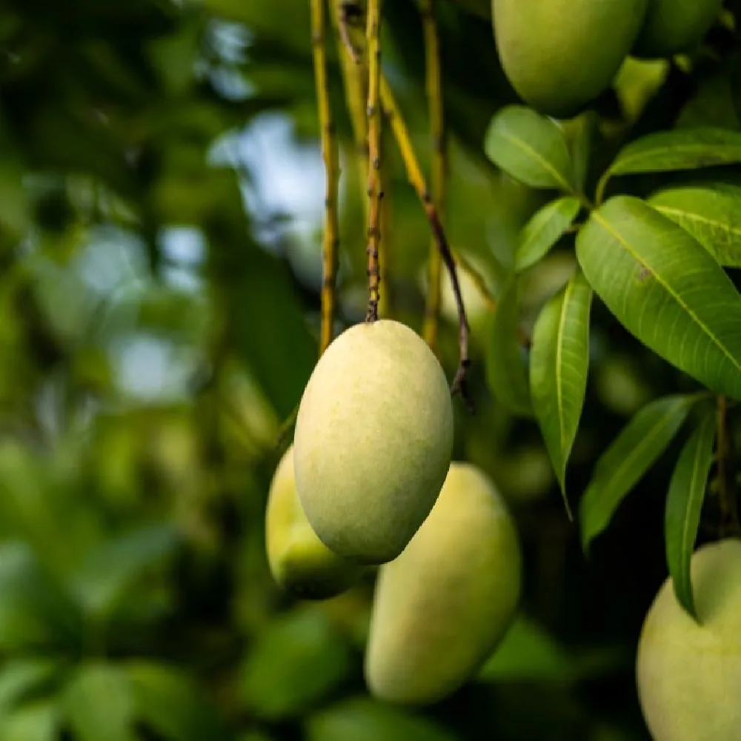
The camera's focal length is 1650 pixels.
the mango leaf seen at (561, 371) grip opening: 2.5 cm.
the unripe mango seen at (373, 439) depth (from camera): 67.3 cm.
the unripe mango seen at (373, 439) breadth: 6.4 cm.
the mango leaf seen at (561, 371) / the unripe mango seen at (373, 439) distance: 11.9 cm.
